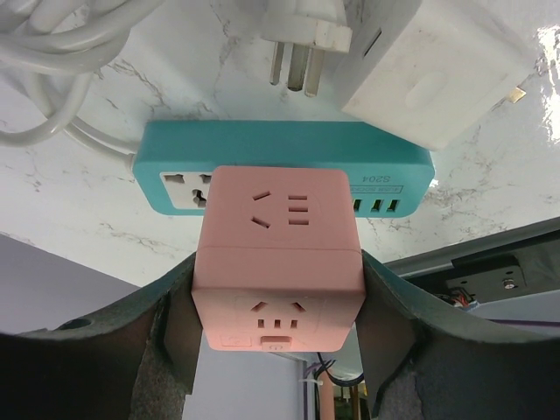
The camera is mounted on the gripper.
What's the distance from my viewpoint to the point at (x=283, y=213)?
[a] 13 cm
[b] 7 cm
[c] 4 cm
a
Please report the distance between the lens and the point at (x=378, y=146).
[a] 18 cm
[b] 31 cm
a
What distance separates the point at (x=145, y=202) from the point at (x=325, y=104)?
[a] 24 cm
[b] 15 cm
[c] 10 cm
b
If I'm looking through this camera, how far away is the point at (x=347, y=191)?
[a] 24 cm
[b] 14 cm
b
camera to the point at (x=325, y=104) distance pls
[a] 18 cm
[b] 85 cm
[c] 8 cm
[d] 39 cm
a
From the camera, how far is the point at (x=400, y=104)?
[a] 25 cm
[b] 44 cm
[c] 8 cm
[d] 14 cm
d
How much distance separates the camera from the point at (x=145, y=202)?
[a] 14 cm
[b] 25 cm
b
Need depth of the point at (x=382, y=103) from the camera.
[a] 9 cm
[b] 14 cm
b
